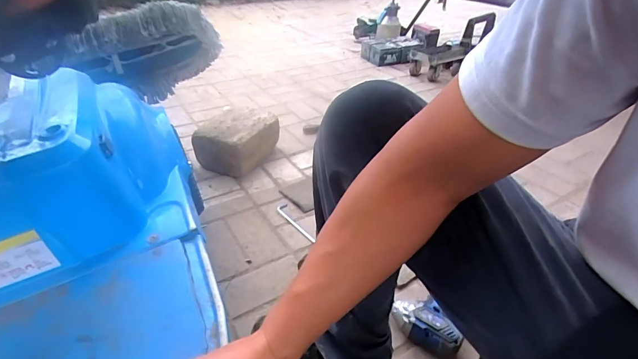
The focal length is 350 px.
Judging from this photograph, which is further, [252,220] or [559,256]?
[252,220]

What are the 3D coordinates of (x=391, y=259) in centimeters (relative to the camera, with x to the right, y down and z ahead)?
(6.4, 7.2, 32.2)

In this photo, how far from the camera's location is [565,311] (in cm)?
27.1

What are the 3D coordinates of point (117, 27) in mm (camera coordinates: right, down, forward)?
(-465, -352, 764)

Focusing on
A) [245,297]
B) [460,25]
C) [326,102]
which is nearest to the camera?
[245,297]

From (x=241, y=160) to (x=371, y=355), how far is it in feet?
2.32

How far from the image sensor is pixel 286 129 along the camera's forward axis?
1.34m

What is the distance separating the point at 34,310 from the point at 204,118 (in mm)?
1029

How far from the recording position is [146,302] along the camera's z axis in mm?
448

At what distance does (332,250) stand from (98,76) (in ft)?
2.65

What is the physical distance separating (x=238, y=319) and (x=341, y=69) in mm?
1500

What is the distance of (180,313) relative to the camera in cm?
43.3

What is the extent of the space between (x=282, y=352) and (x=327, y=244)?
10.9 centimetres

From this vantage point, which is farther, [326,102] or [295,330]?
[326,102]

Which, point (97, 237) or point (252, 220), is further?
point (252, 220)

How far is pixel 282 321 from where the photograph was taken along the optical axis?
0.33 m

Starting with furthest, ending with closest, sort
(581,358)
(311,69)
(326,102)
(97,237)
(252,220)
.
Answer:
(311,69)
(326,102)
(252,220)
(97,237)
(581,358)

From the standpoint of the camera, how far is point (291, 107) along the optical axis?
5.039 feet

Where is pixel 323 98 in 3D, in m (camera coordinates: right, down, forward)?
(0.016, -0.377, 1.609)

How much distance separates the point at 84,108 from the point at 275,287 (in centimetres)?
50.3

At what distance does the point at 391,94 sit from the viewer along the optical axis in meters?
0.40

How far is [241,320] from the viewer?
68.3cm

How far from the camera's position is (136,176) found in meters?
0.57
